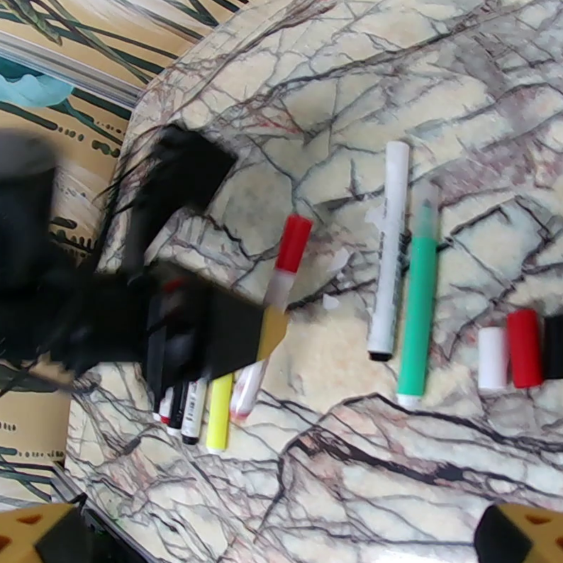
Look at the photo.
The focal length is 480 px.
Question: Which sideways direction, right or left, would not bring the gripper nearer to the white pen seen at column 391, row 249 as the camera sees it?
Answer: left

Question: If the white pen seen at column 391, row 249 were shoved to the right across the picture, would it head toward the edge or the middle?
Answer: the edge

